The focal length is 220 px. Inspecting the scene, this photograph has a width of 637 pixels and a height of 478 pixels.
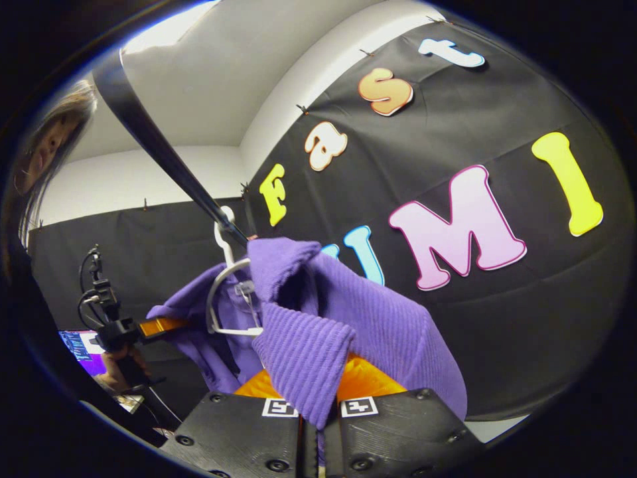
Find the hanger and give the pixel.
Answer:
(213, 305)

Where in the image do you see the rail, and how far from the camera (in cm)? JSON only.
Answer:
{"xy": [155, 140], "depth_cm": 9.4}

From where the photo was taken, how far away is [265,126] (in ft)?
5.86

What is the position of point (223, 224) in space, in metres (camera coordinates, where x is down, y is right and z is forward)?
(-0.022, -0.121, 0.252)

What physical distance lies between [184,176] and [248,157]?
2.24 meters

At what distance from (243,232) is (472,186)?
4.116ft

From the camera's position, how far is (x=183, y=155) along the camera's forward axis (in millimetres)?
1886

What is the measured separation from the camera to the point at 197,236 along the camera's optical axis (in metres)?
1.24

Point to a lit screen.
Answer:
[79, 345]

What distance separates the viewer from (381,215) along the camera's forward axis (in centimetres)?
64.2

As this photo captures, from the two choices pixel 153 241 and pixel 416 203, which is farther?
pixel 153 241

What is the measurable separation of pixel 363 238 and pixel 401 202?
193 mm

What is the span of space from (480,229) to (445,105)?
0.42 m

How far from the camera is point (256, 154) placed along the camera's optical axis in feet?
6.30

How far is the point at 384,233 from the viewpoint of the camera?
0.64 meters

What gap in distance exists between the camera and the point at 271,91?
5.445 ft

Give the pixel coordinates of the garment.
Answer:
[369,326]

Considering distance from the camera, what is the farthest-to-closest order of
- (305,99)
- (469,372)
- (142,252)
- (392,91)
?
(305,99), (142,252), (392,91), (469,372)

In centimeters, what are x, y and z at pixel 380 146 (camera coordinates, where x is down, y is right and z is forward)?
(-34.5, 20.3, 61.3)

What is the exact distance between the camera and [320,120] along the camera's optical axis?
0.80 metres

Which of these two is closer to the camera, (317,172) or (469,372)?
(469,372)
